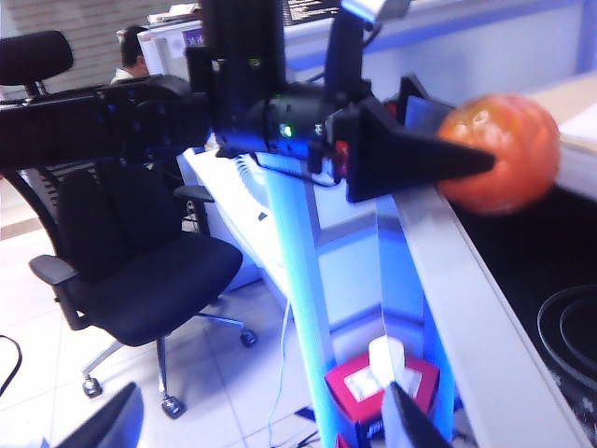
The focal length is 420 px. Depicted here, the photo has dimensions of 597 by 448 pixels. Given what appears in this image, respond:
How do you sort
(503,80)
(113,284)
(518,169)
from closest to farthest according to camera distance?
(518,169) < (503,80) < (113,284)

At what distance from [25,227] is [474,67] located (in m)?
2.227

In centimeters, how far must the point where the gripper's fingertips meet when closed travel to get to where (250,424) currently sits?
99.7

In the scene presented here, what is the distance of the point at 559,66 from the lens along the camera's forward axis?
69.6cm

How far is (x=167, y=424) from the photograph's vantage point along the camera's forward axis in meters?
1.009

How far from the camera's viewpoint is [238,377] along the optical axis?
3.635 ft

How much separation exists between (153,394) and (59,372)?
0.334 m

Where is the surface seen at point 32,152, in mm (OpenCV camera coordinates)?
(-180, -46, 282)

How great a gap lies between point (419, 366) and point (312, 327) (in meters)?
0.131

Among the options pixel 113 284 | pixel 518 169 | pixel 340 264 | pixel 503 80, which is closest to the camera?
pixel 518 169

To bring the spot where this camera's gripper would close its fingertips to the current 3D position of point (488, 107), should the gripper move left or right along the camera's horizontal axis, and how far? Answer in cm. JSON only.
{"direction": "right", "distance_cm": 12.2}

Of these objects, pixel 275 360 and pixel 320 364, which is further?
pixel 275 360

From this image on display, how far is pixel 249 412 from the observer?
1.015 m

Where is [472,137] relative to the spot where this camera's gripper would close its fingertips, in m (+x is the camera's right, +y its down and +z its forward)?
(0.113, -0.089, 0.166)

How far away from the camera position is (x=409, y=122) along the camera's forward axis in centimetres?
33.8

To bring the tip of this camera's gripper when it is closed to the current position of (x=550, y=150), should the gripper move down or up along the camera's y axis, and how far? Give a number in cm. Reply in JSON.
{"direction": "up", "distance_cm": 8.0}

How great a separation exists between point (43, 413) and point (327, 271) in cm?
101.1

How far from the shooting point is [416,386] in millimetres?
463

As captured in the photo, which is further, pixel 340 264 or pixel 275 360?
pixel 275 360

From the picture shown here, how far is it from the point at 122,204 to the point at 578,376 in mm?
929

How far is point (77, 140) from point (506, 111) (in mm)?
276

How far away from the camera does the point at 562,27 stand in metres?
0.663

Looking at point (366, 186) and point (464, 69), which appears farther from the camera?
point (464, 69)

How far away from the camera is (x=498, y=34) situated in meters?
0.621

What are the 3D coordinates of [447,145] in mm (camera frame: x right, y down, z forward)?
(85, -46, 252)

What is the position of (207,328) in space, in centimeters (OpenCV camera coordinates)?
(-29.1, 31.8, 128.3)

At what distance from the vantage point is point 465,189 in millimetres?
268
